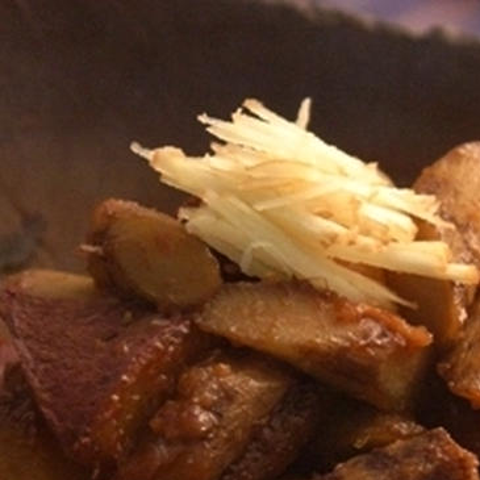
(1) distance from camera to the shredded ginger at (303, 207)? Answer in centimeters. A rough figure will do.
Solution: 39 cm
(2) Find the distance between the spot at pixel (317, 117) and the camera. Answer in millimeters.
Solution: 493 mm
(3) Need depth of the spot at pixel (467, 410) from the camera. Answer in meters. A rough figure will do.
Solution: 0.39 m
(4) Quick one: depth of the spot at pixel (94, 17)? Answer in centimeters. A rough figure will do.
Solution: 48 cm
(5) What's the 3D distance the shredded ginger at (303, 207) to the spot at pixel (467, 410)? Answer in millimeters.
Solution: 38 mm
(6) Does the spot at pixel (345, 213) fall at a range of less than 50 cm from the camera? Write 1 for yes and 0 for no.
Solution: 1
